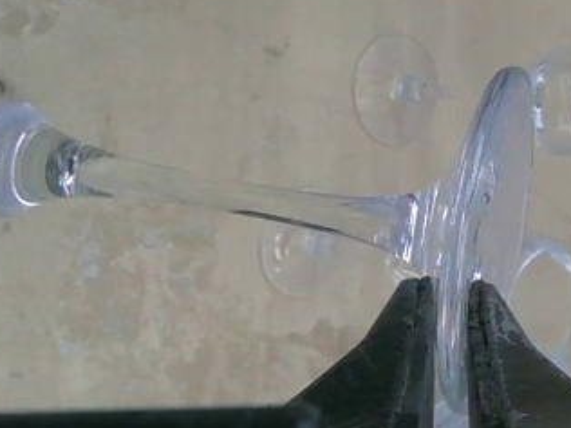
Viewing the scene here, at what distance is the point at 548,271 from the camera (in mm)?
641

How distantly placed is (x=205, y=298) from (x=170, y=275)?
0.085ft

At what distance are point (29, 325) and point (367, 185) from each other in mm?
213

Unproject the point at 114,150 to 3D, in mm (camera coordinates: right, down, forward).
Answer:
(-81, -32, 413)

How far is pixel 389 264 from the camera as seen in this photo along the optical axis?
535mm

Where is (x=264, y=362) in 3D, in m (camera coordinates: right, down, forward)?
(-0.010, 0.087, 0.486)

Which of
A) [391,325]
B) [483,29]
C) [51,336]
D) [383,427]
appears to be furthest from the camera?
[483,29]

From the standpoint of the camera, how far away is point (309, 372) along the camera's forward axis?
51.0 cm

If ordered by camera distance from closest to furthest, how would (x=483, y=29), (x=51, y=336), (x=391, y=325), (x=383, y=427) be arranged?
(x=383, y=427) → (x=391, y=325) → (x=51, y=336) → (x=483, y=29)

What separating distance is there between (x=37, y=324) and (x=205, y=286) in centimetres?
8.7

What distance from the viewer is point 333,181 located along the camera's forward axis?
0.496 m

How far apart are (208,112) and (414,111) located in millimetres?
154

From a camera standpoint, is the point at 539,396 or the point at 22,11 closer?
the point at 539,396

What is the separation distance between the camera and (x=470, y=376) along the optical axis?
3.67 inches

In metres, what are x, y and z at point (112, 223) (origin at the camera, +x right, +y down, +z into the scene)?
(-0.082, 0.004, 0.419)

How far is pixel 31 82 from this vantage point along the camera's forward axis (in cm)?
38.6

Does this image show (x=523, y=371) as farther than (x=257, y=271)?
No

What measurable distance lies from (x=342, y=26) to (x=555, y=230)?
0.950 ft

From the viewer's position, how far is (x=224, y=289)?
462 millimetres

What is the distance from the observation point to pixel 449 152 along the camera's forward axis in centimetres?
55.5

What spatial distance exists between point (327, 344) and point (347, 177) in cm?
10.7

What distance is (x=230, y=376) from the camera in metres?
0.474

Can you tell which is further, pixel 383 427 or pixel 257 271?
pixel 257 271
